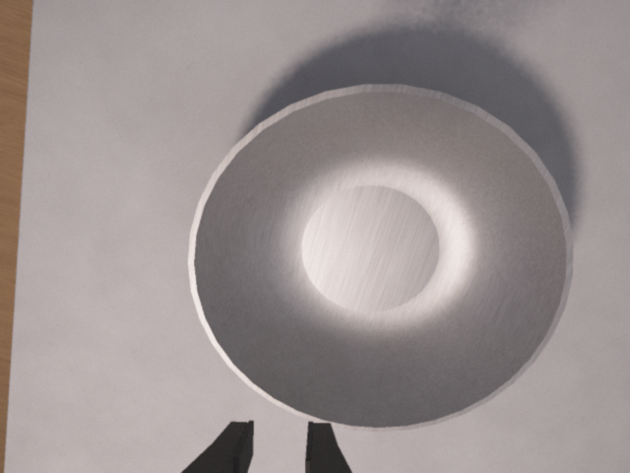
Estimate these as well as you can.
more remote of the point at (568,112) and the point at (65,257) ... The point at (65,257).
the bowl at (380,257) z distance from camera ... 10 inches.
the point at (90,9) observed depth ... 8 inches.
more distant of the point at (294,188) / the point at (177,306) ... The point at (177,306).
